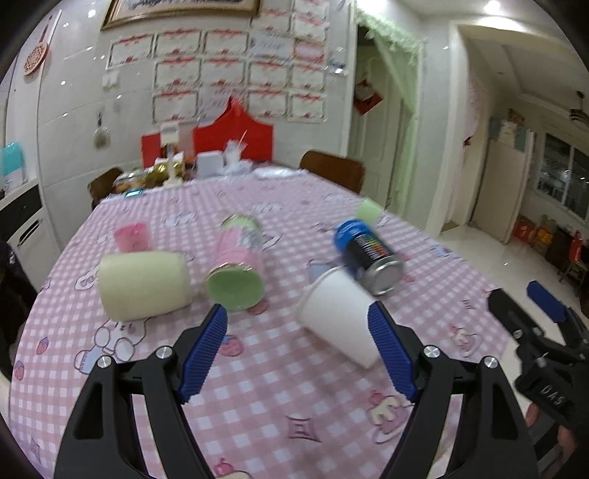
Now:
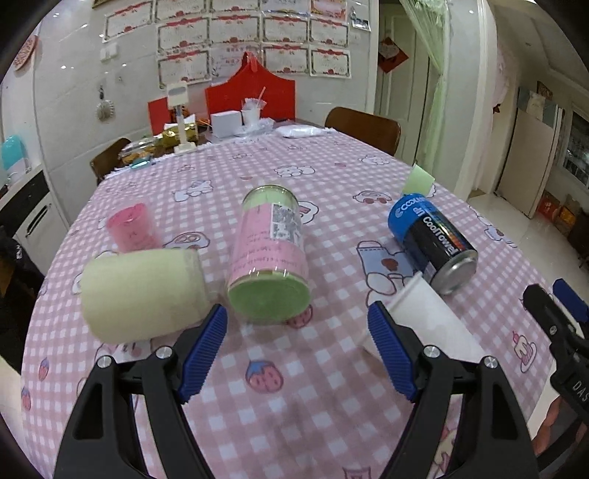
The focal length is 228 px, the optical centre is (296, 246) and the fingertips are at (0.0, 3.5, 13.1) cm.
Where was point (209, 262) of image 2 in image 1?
[193, 271]
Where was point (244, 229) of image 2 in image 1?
[220, 245]
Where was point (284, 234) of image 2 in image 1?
[247, 244]
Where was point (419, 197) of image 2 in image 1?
[358, 221]
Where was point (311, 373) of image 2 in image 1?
[264, 344]
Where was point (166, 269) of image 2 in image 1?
[165, 264]
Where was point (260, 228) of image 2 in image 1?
[231, 241]
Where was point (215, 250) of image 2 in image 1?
[198, 263]
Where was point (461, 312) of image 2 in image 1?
[395, 308]
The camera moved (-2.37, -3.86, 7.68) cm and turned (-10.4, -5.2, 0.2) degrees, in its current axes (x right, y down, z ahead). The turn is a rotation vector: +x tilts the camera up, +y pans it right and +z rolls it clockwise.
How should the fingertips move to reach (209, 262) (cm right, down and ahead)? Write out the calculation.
In image 1: (193, 271)
Lens distortion: small
With the camera's turn undone = (193, 271) rotated by (10.4, 5.2, -0.2) degrees = (217, 230)
Parallax in y = 230 - 262 = -32 px
Pixels from centre = 230 - 246 = -16 px
Depth = (focal length * move down - pixels from centre * move ahead) / parallax = (228 * (-3.86) - (-16) * 7.68) / (-32) = (-880.08 - (-122.88)) / (-32) = -757.2 / (-32) = 23.7 cm
Right of the camera: about -9.5 cm
Down from the camera: about 1.8 cm
From the fingertips = (right, down, depth) - fingertips = (-9.5, 1.8, 23.7) - (0.0, 3.5, 13.1) = (-9.5, -1.7, 10.6) cm
Between the fingers? no
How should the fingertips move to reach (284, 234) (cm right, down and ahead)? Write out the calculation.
In image 1: (247, 244)
Lens distortion: small
With the camera's turn undone = (247, 244) rotated by (10.4, 5.2, -0.2) degrees = (268, 203)
Parallax in y = 203 - 234 = -31 px
Pixels from centre = 203 - 246 = -43 px
Depth = (focal length * move down - pixels from centre * move ahead) / parallax = (228 * (-3.86) - (-43) * 7.68) / (-31) = (-880.08 - (-330.24)) / (-31) = -549.84 / (-31) = 17.7 cm
Right of the camera = (x - centre x) * depth / focal length = (284 - 296) * 17.7 / 228 = -0.9 cm
Down from the camera = (y - centre y) * depth / focal length = (234 - 246) * 17.7 / 228 = -0.9 cm
From the fingertips = (right, down, depth) - fingertips = (-0.9, -0.9, 17.7) - (0.0, 3.5, 13.1) = (-0.9, -4.4, 4.6) cm
Between the fingers? no
